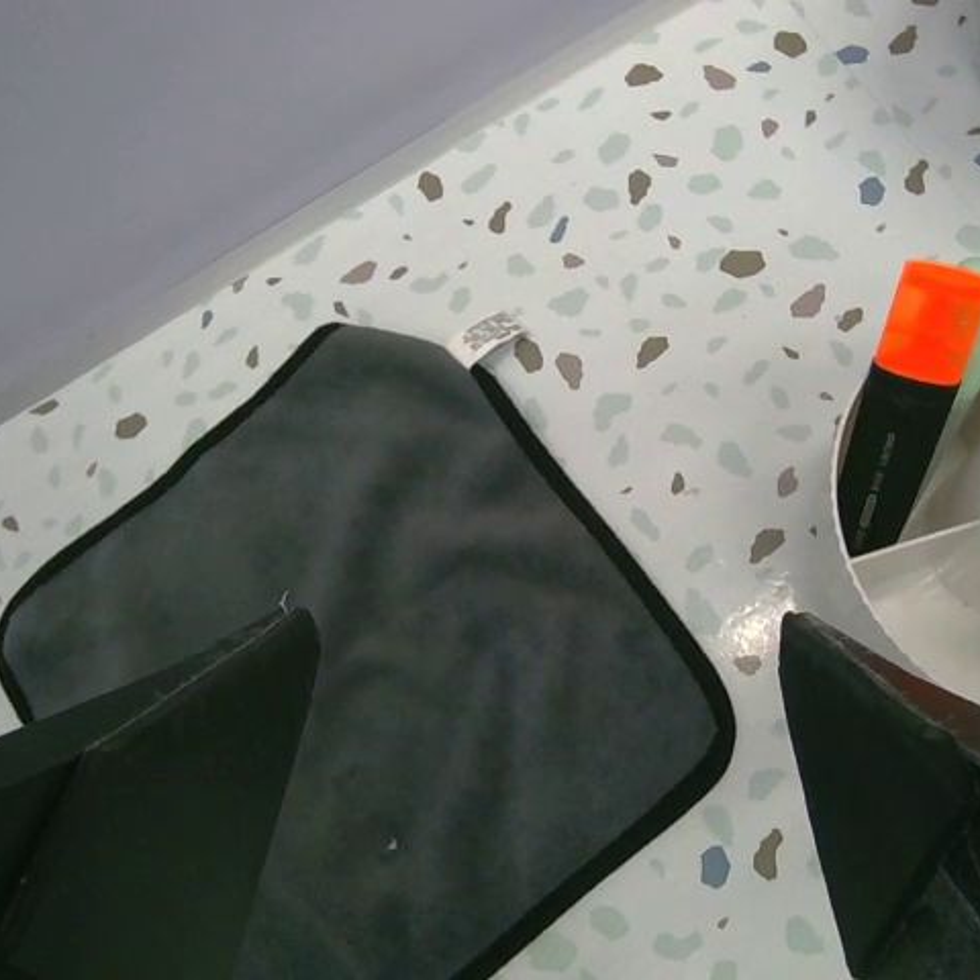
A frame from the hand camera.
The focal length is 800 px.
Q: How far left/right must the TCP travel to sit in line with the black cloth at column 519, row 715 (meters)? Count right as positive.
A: -0.021
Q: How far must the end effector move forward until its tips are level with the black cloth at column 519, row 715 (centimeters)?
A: 7.8
